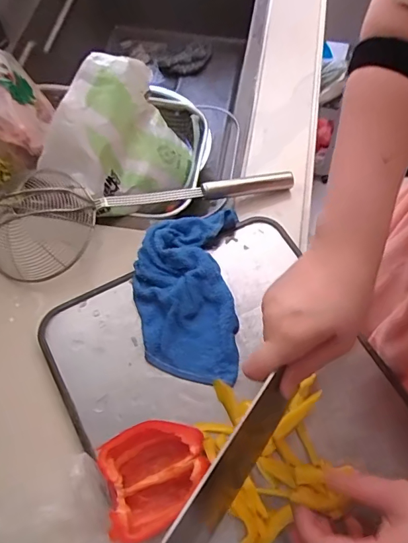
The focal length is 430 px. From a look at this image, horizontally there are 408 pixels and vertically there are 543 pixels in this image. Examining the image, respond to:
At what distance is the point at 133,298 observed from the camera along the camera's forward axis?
0.46m

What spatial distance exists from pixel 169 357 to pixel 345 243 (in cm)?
21.0

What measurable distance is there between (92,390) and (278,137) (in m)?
0.41

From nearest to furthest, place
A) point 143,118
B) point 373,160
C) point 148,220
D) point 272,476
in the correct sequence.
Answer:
point 373,160, point 272,476, point 148,220, point 143,118

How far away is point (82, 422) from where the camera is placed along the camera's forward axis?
402 mm

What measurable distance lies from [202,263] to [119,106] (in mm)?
215

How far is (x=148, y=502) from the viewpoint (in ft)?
1.17

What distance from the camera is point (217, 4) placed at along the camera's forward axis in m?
1.04

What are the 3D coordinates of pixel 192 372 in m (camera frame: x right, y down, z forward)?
(-0.011, 0.103, 0.422)

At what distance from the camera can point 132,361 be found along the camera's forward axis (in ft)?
1.42

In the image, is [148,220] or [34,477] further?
[148,220]

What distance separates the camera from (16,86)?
554mm

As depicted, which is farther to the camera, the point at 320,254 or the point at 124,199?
the point at 124,199

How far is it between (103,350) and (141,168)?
247 millimetres

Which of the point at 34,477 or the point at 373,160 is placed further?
the point at 34,477

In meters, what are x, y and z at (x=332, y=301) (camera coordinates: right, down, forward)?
(0.092, 0.023, 0.298)

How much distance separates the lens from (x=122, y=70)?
0.56 metres

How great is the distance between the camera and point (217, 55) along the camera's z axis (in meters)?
1.03

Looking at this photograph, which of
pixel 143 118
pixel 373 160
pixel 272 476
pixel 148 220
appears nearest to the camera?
pixel 373 160

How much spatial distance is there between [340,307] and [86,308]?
0.912ft

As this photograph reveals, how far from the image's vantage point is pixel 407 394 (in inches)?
16.21

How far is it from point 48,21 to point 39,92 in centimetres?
24.0

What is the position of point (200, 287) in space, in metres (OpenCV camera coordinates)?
(-0.002, 0.020, 0.461)
